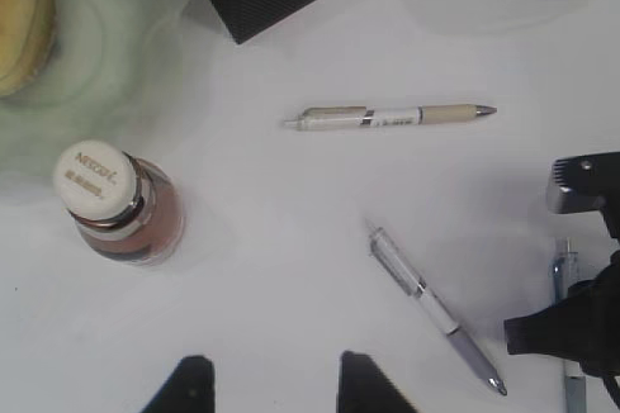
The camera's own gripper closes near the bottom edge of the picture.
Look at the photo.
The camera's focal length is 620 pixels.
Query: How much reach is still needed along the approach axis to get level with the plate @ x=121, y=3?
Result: 34.8 cm
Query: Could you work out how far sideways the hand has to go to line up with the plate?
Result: left: 10.1 cm
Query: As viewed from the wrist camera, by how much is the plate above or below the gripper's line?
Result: up: 6.8 cm
